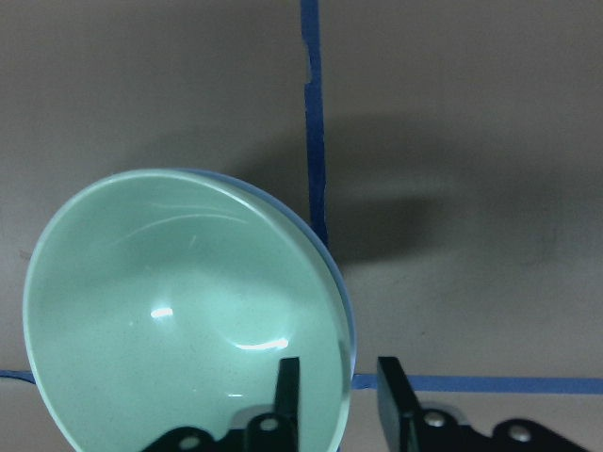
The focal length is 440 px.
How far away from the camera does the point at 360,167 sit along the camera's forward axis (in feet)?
0.796

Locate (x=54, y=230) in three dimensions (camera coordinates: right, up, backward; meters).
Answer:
(-0.104, -0.001, -0.182)

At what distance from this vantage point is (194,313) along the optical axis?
9.83 inches

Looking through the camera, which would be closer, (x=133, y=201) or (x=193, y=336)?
(x=133, y=201)

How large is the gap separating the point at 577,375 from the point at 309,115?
211 mm

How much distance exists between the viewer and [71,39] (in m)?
0.250

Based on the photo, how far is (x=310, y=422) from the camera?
0.634ft

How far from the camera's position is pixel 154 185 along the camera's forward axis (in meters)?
0.186

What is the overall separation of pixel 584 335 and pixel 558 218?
2.69 inches

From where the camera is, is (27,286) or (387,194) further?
(387,194)

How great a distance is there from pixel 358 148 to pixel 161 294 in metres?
0.137

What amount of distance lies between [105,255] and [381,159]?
151mm

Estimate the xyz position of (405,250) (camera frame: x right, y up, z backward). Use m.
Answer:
(0.057, -0.013, -0.247)

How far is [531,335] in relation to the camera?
0.808ft

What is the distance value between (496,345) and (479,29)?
0.566 feet

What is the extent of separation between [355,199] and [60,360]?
168 millimetres

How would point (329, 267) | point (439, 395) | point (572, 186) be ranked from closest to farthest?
point (329, 267) → point (572, 186) → point (439, 395)

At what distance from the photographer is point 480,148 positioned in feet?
0.769

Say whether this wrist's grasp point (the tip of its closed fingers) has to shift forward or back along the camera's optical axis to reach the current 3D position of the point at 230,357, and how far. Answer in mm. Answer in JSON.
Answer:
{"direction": "forward", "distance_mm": 89}

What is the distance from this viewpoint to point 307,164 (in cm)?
24.6

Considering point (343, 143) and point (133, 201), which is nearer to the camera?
point (133, 201)

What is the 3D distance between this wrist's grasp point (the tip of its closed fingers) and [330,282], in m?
0.039

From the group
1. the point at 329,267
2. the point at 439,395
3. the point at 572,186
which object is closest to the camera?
the point at 329,267

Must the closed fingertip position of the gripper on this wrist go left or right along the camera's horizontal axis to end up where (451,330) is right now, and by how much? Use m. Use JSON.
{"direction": "right", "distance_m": 0.072}

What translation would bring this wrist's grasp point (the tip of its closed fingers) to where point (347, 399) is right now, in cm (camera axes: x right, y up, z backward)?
(0.4, -0.9, -0.7)

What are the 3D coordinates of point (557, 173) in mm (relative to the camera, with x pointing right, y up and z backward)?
(135, 29, -232)

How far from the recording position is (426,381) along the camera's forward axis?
0.842 ft
